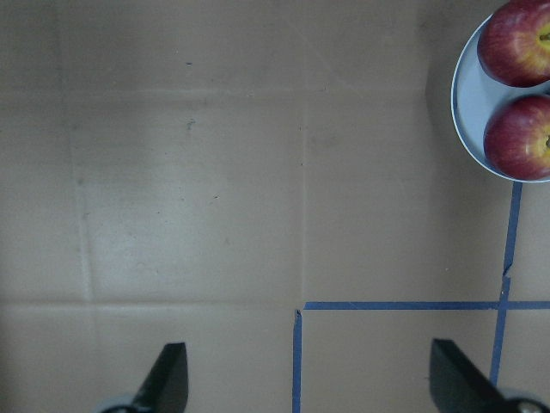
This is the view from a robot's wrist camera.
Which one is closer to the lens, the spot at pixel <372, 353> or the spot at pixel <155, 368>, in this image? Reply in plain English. Checking the spot at pixel <372, 353> against the spot at pixel <155, 368>, the one with less depth is the spot at pixel <155, 368>.
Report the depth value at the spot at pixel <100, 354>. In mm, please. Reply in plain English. Along the camera's viewing axis, the spot at pixel <100, 354> is 478 mm out.
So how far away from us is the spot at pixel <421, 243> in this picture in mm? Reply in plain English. From where the picture was taken, the spot at pixel <421, 243> is about 449 mm away.
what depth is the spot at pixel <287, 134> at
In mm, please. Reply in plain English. The spot at pixel <287, 134> lies at roughly 424 mm from the camera.
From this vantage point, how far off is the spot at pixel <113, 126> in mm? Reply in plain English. The range from the camera to the spot at pixel <113, 126> is 423 mm.
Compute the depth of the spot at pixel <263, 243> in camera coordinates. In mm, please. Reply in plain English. Relative to the camera, the spot at pixel <263, 243> sits at a depth of 450 mm.
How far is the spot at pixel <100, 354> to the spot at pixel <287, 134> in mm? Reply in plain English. The real-world distance between the spot at pixel <100, 354> and the spot at pixel <287, 134> is approximately 343 mm.
